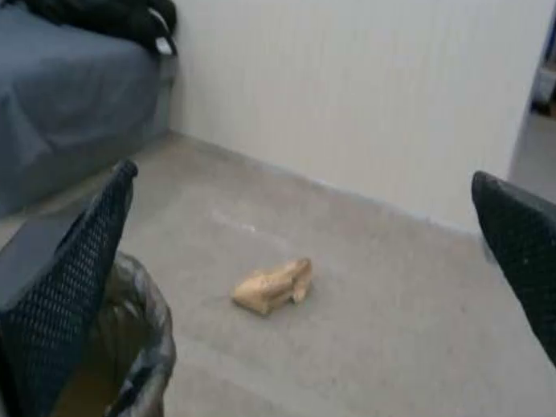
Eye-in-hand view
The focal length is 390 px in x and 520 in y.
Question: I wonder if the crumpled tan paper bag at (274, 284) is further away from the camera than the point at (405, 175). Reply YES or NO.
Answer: NO

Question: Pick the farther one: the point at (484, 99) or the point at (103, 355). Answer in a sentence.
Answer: That's the point at (484, 99).

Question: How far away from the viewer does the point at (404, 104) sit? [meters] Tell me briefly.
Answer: Roughly 1.32 m.

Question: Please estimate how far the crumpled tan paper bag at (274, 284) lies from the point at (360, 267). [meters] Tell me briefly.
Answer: Estimated: 0.31 m.

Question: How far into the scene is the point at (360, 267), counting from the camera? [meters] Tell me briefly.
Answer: Approximately 1.07 m.

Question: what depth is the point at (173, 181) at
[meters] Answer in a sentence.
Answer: The depth is 1.26 m.

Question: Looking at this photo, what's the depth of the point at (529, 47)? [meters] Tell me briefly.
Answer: Looks like 1.18 m.

